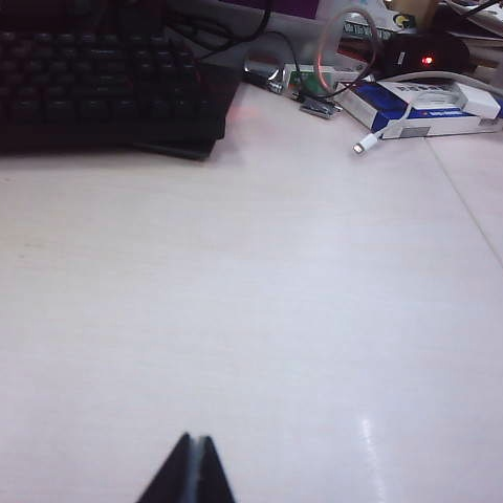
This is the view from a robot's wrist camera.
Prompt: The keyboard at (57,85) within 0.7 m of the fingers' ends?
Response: yes

